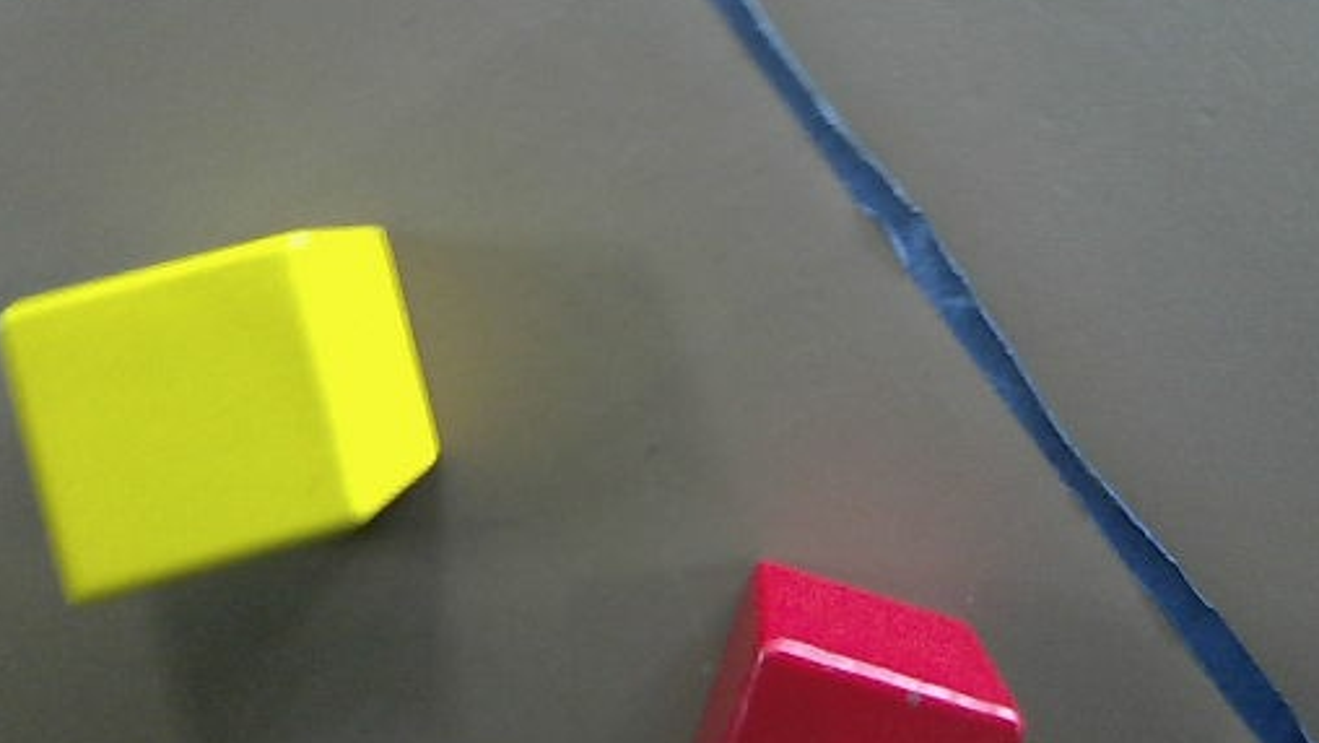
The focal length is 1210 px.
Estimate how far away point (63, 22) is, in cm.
24.3
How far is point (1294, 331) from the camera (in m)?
0.260
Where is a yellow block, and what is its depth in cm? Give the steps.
Position in the image: (224, 406)
Edge pixels: (185, 259), (260, 548)
Apparent size = sqrt((260 - 185)^2 + (548 - 259)^2) = 299 px
Actual size: about 4.9 cm
Depth = focal length * actual size / apparent size = 1210 * 4.9 / 299 = 19.8 cm
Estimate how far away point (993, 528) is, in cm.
25.6
